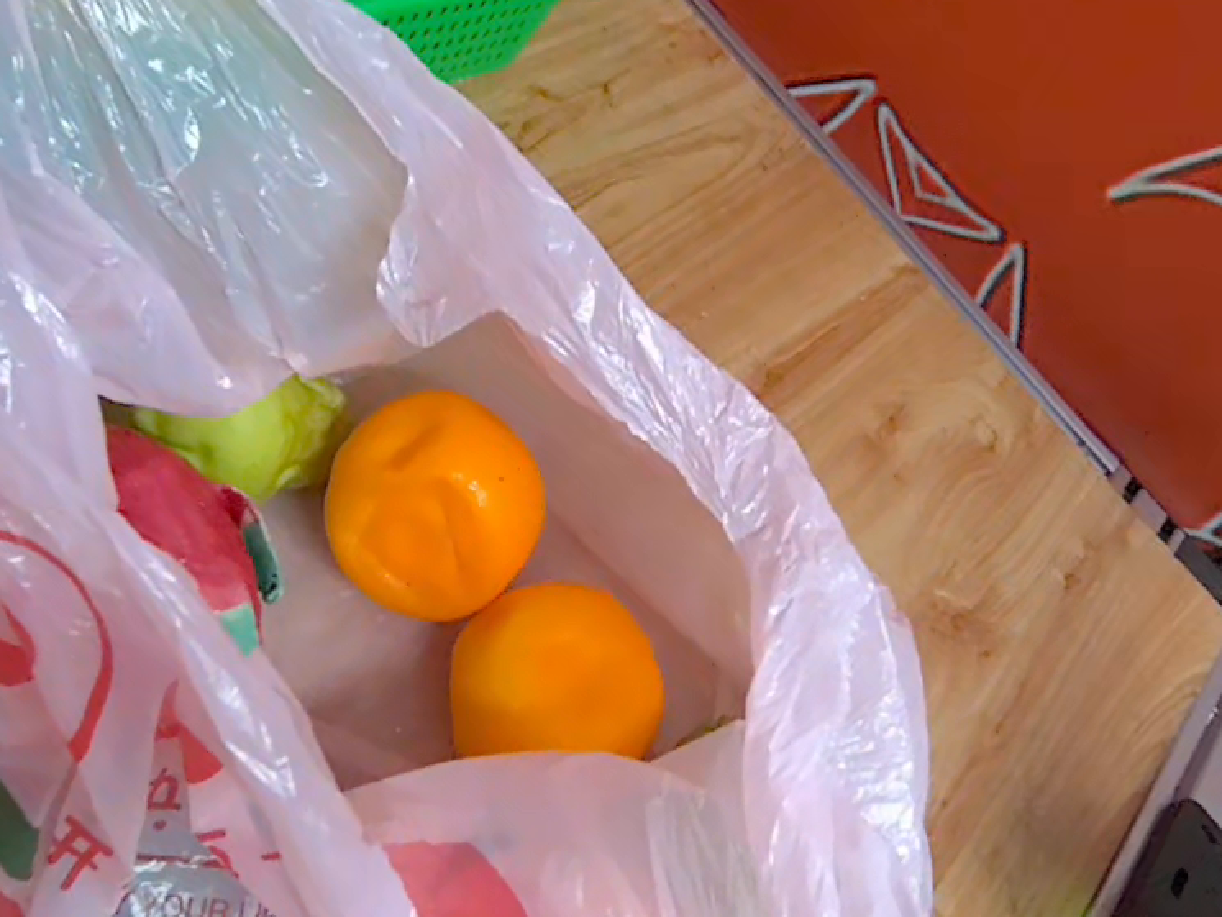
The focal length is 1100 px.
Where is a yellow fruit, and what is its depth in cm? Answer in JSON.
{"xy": [551, 663], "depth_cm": 37.5}
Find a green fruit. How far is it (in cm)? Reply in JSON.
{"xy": [266, 451], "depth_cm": 37.5}
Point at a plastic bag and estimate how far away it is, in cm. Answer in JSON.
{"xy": [69, 164], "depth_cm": 26.1}
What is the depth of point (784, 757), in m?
0.249
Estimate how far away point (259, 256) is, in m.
0.303
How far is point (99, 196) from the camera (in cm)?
27.1
